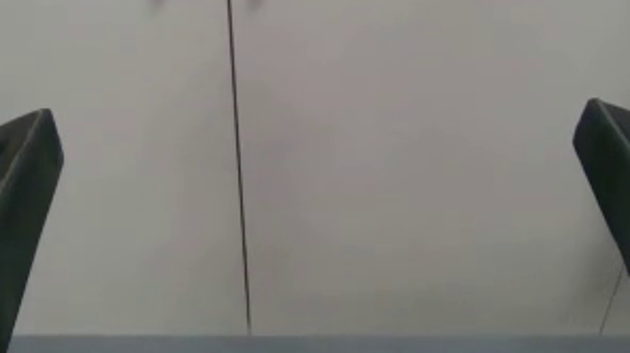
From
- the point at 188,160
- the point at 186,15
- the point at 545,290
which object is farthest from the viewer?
the point at 545,290

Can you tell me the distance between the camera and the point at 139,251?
2.350 ft

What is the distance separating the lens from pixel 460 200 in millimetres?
692

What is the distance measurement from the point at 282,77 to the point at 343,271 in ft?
0.79

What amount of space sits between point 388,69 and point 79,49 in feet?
0.87

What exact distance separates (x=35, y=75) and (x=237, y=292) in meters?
0.32

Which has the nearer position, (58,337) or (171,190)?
(171,190)

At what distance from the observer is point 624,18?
1.917ft

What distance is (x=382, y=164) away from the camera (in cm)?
66.4

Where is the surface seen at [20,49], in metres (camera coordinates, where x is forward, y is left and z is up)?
(0.577, 0.253, 0.108)

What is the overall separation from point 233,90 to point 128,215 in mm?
180

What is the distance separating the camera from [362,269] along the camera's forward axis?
0.74m

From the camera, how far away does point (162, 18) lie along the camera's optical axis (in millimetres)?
566

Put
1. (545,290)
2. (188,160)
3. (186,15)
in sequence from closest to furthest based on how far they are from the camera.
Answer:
(186,15) < (188,160) < (545,290)

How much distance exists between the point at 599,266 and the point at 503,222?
126 millimetres

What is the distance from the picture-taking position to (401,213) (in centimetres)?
70.0

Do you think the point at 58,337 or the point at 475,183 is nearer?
the point at 475,183

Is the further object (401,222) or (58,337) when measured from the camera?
(58,337)

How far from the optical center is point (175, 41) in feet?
1.90

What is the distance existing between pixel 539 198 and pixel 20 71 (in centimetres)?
50.0

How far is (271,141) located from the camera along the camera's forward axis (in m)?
0.64

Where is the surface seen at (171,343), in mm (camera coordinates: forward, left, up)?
(862, 181, -208)

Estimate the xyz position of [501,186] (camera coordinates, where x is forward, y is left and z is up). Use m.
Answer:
(0.683, -0.177, -0.009)
